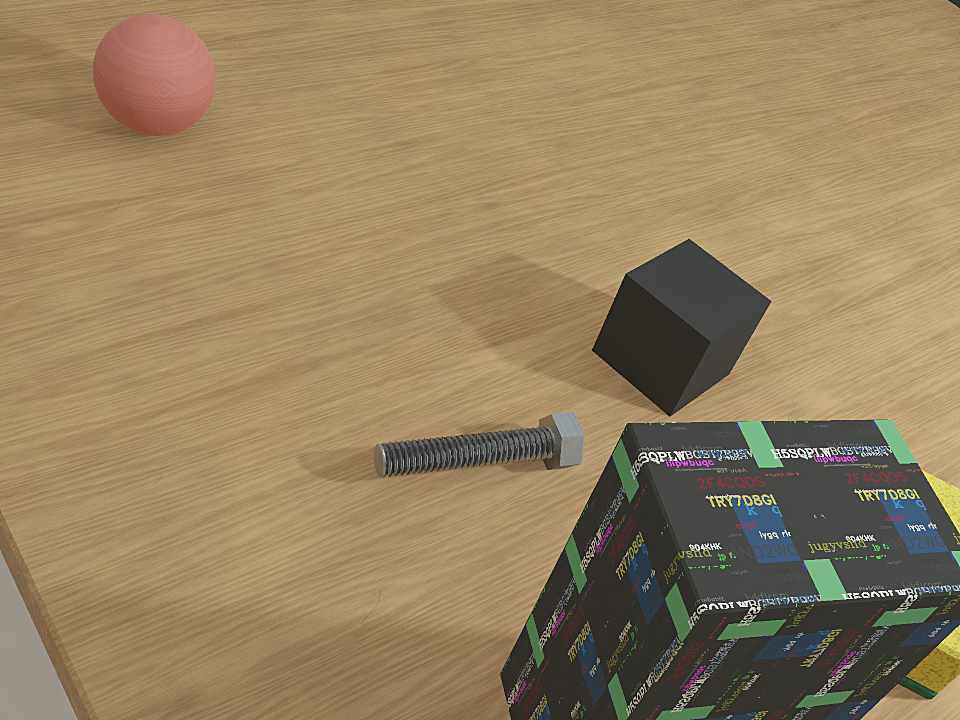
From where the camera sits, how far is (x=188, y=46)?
59.2 cm

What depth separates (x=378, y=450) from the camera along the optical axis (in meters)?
0.48

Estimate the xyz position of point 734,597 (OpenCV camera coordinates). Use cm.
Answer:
(6.9, 6.4, 29.2)

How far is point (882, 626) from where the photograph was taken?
12.52 inches

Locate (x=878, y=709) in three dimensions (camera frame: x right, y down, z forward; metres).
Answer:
(0.174, 0.152, 0.471)

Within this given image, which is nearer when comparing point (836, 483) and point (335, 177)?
point (836, 483)

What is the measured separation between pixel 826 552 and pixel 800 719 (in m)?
0.08

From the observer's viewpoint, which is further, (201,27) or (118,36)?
(201,27)

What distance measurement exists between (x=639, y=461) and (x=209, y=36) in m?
0.52

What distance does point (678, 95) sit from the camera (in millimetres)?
809

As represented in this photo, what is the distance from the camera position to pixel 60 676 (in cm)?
42.0

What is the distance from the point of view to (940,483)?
0.53m

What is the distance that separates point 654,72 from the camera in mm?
826

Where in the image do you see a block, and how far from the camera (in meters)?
[679,325], 0.538 meters

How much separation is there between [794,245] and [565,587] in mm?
406

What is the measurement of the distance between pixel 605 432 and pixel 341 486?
142 mm

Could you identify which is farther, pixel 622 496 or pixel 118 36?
pixel 118 36

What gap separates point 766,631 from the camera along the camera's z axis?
11.93 inches
